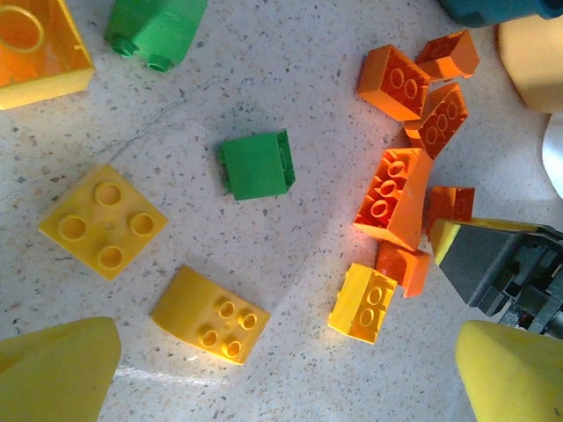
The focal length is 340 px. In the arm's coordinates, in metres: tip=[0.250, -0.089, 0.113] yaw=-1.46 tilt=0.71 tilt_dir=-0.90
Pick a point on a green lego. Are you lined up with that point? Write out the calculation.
Green lego: pixel (257, 164)
Spot straight below the gripper: (168, 257)
Gap right in the image ≈ 0.039 m
Gap up in the image ≈ 0.048 m
Image right, in the arm's axes = (cos(yaw), sin(yaw)) = (cos(-1.46), sin(-1.46)) = (0.111, -0.994)
Image up, in the arm's axes = (-sin(yaw), cos(yaw)) = (0.994, 0.111)
Move = gap right × image right + gap up × image up = 0.039 × (0.111, -0.994) + 0.048 × (0.994, 0.111) = (0.052, -0.033) m
Goal = tip + move = (0.250, -0.089) + (0.052, -0.033) = (0.302, -0.122) m
Distance to move = √(0.052² + (-0.033)²) = 0.062 m
Lined up (within 0.02 m)? 0.062 ≥ 0.02, so no
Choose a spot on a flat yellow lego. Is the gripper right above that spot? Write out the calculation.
Flat yellow lego: pixel (101, 221)
Spot straight below the gripper: (168, 257)
Gap right in the image ≈ -0.035 m
Gap up in the image ≈ 0.027 m
Image right, in the arm's axes = (cos(yaw), sin(yaw)) = (cos(-1.46), sin(-1.46)) = (0.111, -0.994)
Image up, in the arm's axes = (-sin(yaw), cos(yaw)) = (0.994, 0.111)
Move = gap right × image right + gap up × image up = -0.035 × (0.111, -0.994) + 0.027 × (0.994, 0.111) = (0.023, 0.038) m
Goal = tip + move = (0.250, -0.089) + (0.023, 0.038) = (0.273, -0.051) m
Distance to move = √(0.023² + 0.038²) = 0.044 m
Lined up (within 0.02 m)? 0.044 ≥ 0.02, so no
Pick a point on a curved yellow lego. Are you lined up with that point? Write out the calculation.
Curved yellow lego: pixel (208, 314)
Spot straight below the gripper: (168, 257)
Gap right in the image ≈ 0.013 m
Gap up in the image ≈ -0.027 m
Image right, in the arm's axes = (cos(yaw), sin(yaw)) = (cos(-1.46), sin(-1.46)) = (0.111, -0.994)
Image up, in the arm's axes = (-sin(yaw), cos(yaw)) = (0.994, 0.111)
Move = gap right × image right + gap up × image up = 0.013 × (0.111, -0.994) + (-0.027) × (0.994, 0.111) = (-0.025, -0.016) m
Goal = tip + move = (0.250, -0.089) + (-0.025, -0.016) = (0.225, -0.105) m
Distance to move = √((-0.025)² + (-0.016)²) = 0.030 m
Lined up (within 0.02 m)? 0.030 ≥ 0.02, so no
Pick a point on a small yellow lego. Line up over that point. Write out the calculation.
Small yellow lego: pixel (367, 301)
Spot straight below the gripper: (168, 257)
Gap right in the image ≈ 0.127 m
Gap up in the image ≈ -0.045 m
Image right, in the arm's axes = (cos(yaw), sin(yaw)) = (cos(-1.46), sin(-1.46)) = (0.111, -0.994)
Image up, in the arm's axes = (-sin(yaw), cos(yaw)) = (0.994, 0.111)
Move = gap right × image right + gap up × image up = 0.127 × (0.111, -0.994) + (-0.045) × (0.994, 0.111) = (-0.031, -0.131) m
Goal = tip + move = (0.250, -0.089) + (-0.031, -0.131) = (0.219, -0.220) m
Distance to move = √((-0.031)² + (-0.131)²) = 0.135 m
Already lined up (within 0.02 m)? 0.135 ≥ 0.02, so no
